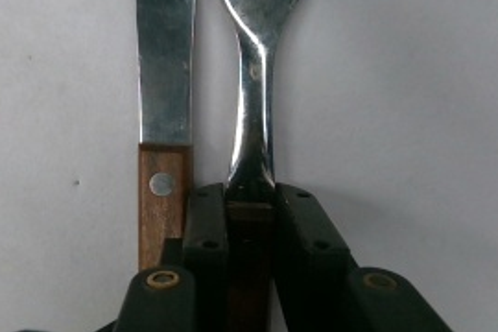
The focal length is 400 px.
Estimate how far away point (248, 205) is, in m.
0.090
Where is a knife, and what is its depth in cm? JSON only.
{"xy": [161, 39], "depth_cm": 9.8}
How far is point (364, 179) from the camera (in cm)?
10.5
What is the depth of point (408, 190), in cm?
10.5
